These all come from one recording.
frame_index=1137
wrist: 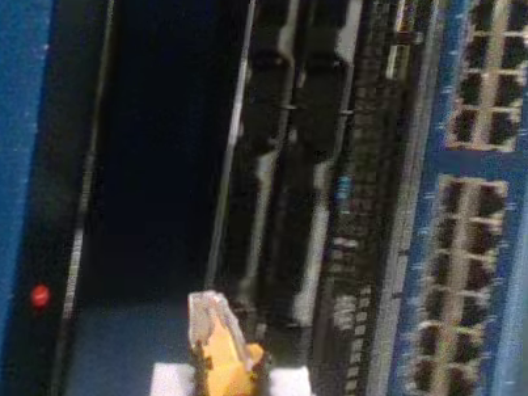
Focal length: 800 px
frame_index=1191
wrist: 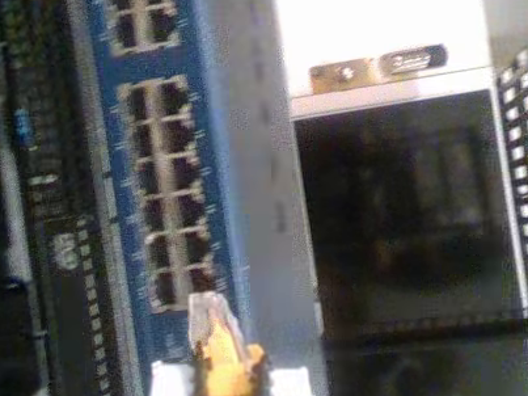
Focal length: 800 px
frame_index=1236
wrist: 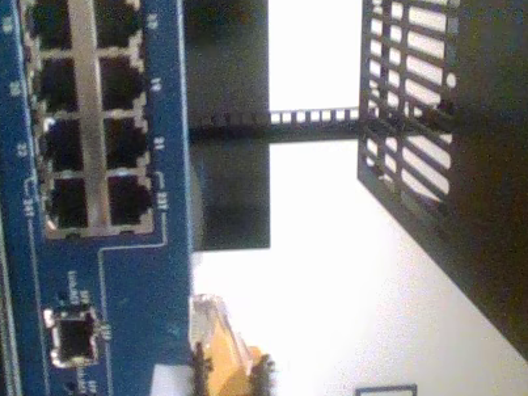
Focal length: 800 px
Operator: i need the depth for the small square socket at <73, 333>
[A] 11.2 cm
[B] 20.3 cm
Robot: [B]
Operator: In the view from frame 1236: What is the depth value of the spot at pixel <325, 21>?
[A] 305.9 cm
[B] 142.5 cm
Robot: [B]
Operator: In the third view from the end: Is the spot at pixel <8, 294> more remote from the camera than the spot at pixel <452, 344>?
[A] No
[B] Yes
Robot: [B]
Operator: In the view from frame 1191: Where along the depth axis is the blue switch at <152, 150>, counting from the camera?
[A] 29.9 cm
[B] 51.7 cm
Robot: [A]
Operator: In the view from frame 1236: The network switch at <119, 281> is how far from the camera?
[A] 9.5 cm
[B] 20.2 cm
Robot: [B]
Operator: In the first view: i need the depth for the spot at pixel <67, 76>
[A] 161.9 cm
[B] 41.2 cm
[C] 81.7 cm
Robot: [B]
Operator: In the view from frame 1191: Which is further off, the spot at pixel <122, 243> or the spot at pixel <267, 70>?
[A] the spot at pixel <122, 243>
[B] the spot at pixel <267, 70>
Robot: [B]
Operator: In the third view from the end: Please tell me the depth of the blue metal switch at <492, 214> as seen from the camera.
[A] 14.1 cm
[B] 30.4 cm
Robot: [B]
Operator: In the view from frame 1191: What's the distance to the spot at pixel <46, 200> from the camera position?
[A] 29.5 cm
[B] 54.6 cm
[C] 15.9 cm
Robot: [A]
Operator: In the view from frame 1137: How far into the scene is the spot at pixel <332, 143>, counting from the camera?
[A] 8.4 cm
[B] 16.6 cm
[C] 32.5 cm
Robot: [C]
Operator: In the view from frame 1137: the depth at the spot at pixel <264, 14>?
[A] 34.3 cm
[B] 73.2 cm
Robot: [A]
